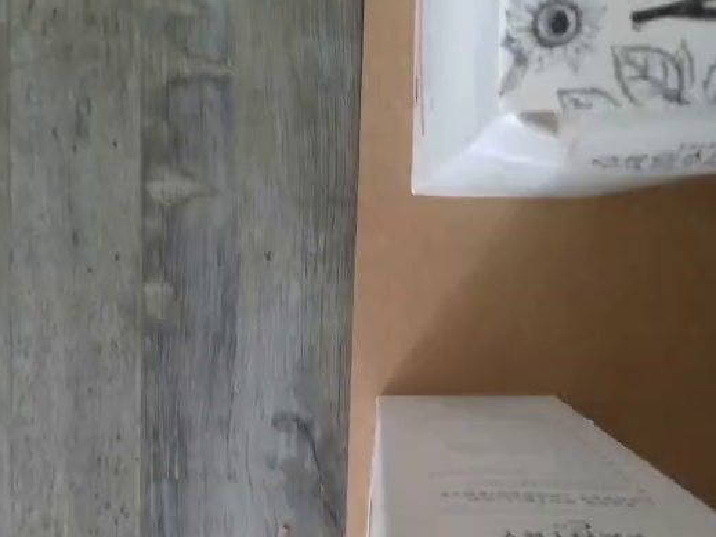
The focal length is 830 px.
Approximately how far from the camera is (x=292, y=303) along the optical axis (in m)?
0.368

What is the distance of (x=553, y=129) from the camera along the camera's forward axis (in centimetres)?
11.8

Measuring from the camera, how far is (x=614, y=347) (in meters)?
0.296

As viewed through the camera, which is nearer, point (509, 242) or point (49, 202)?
point (509, 242)

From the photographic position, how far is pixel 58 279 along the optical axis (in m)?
0.365

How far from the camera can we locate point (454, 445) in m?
0.213

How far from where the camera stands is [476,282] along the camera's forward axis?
298mm

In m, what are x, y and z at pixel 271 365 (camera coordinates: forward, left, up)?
(0.369, 0.038, -0.043)

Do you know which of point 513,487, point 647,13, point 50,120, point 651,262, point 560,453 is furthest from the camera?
point 50,120

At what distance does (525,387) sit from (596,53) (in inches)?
7.85

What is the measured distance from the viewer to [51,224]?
1.195ft

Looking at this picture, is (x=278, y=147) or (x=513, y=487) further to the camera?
(x=278, y=147)

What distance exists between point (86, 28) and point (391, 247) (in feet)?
0.559

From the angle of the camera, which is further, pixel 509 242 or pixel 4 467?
pixel 4 467

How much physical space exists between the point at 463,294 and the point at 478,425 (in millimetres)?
69

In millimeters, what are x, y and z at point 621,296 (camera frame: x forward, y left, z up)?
(295, -94, -10)

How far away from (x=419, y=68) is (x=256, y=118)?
0.448 feet

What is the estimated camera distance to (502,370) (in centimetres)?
29.8

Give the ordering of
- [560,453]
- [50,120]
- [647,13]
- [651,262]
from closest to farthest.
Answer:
[647,13] < [560,453] < [651,262] < [50,120]

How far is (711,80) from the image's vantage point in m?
0.111

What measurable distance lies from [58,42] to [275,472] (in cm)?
20.7

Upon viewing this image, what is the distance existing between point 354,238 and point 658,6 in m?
0.261

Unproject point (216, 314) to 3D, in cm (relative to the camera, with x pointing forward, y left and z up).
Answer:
(36.8, 6.2, -2.0)
